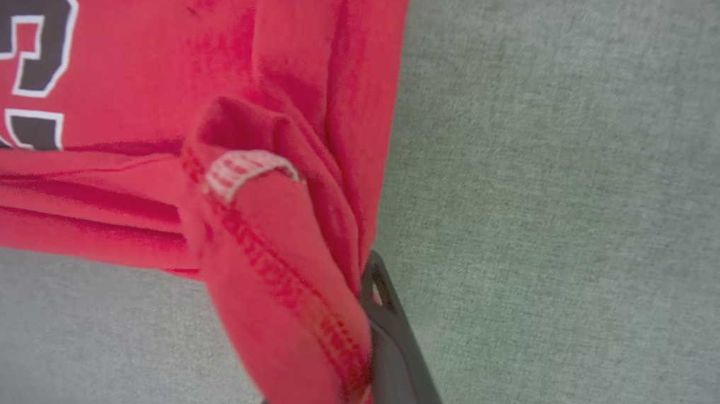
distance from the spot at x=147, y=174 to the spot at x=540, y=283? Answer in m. 0.148
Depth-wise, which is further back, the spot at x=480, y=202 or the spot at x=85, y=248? spot at x=85, y=248
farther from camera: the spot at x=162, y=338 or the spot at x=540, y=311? spot at x=162, y=338
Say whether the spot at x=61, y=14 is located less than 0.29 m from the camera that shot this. Yes.
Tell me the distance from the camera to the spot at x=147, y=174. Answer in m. 0.127
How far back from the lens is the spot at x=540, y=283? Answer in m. 0.124
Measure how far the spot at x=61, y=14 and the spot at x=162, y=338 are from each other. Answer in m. 0.139
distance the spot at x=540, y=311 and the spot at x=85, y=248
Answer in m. 0.183
